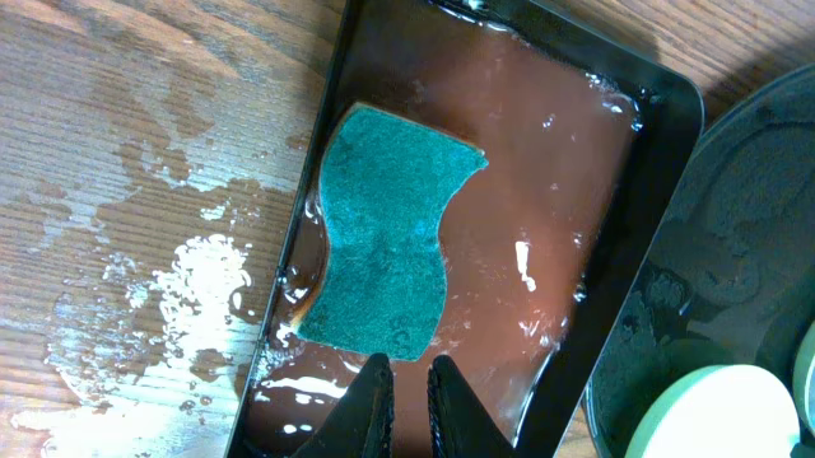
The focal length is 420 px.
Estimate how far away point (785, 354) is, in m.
0.34
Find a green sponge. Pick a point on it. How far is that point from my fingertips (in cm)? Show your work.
Where the fingertips would meet: at (407, 376), depth ≈ 9.5 cm
Green sponge: at (397, 167), depth ≈ 18.8 cm
Ahead = object depth - fingertip depth = 18.8 - 9.5 = 9.3 cm
Right of the fingertips ≈ -0.5 cm
Down from the fingertips ≈ -6.2 cm
Total distance = √(ahead² + right² + down²) = √(9.3² + (-0.5)² + (-6.2)²) = 11.2 cm
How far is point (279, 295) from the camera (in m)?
0.21
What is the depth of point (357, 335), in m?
0.20
